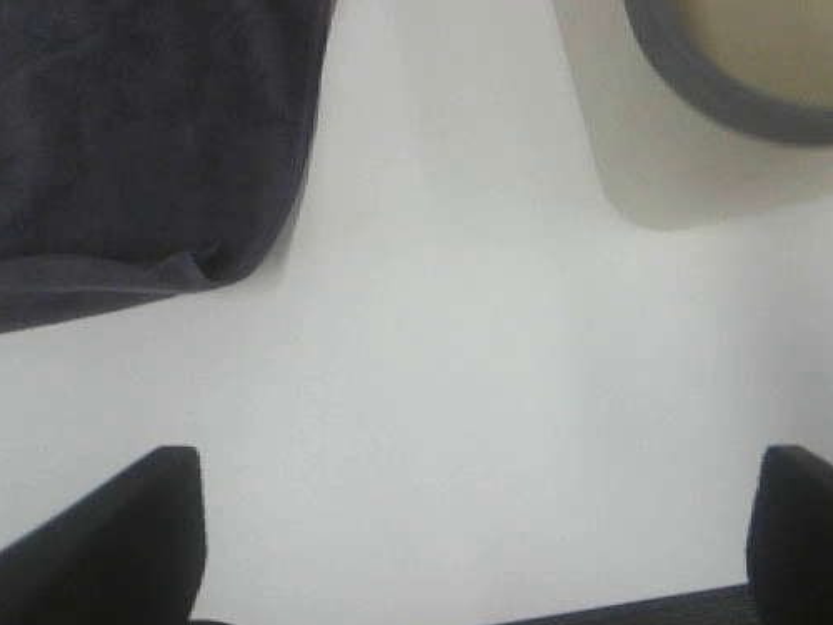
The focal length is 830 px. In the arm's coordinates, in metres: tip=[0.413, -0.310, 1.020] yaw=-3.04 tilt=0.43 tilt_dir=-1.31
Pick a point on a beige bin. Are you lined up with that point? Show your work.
Beige bin: pixel (812, 59)
Spot straight below the gripper: (505, 388)
Gap right in the picture ≈ 0.152 m
Gap up in the picture ≈ 0.164 m
Picture right, in the arm's axes = (cos(yaw), sin(yaw)) = (cos(-3.04), sin(-3.04)) = (-0.995, -0.101)
Picture up, in the arm's axes = (-sin(yaw), cos(yaw)) = (0.101, -0.995)
Move = gap right · picture right + gap up · picture up = 0.152 · (-0.995, -0.101) + 0.164 · (0.101, -0.995) = (-0.135, -0.179) m
Target = tip + move = (0.413, -0.310) + (-0.135, -0.179) = (0.278, -0.489) m
Distance to move = √((-0.135)² + (-0.179)²) = 0.224 m
Lined up (within 0.02 m)? 0.224 ≥ 0.02, so no
